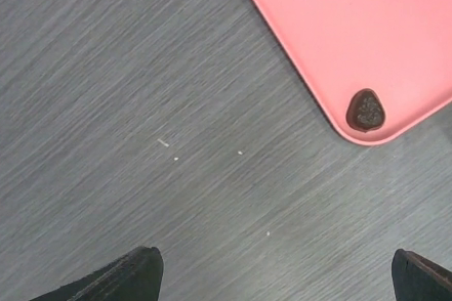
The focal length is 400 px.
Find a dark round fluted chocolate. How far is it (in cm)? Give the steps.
Pixel: (367, 116)
Endpoints: (365, 89), (365, 131)
Apparent span = 131 - 89 = 42 px
True span ≈ 3.2 cm
Depth = focal length × true span / apparent span = 400 × 3.2 / 42 = 30.5 cm
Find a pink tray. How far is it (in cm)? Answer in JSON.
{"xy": [399, 29], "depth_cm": 31.6}
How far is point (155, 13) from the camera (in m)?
0.332
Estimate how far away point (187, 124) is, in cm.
34.1
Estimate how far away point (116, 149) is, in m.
0.348
